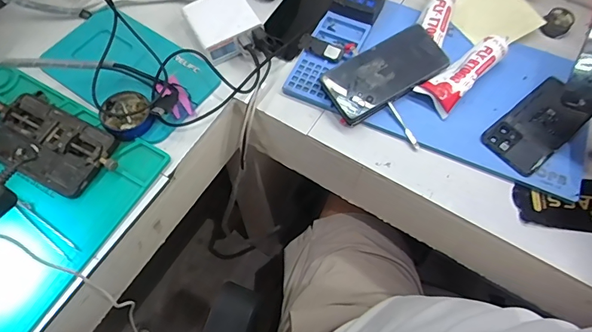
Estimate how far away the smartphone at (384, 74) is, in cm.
54.2
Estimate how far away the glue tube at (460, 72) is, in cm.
54.5
